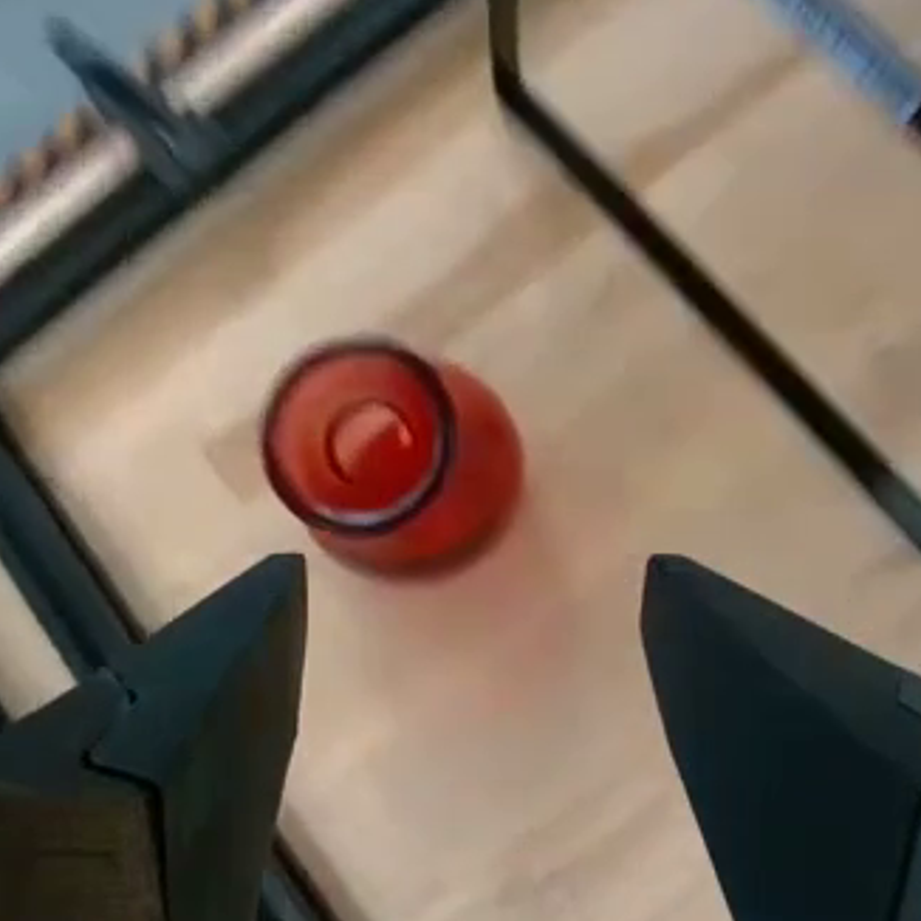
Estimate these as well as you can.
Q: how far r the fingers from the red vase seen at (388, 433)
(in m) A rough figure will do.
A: 0.09 metres
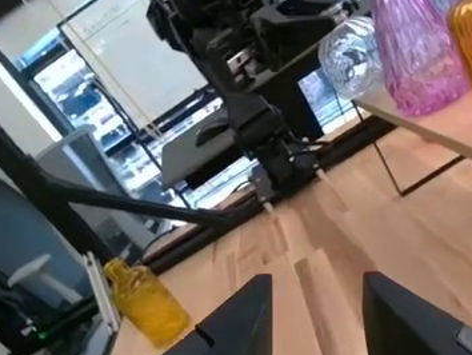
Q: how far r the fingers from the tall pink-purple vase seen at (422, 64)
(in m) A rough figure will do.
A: 0.28 metres
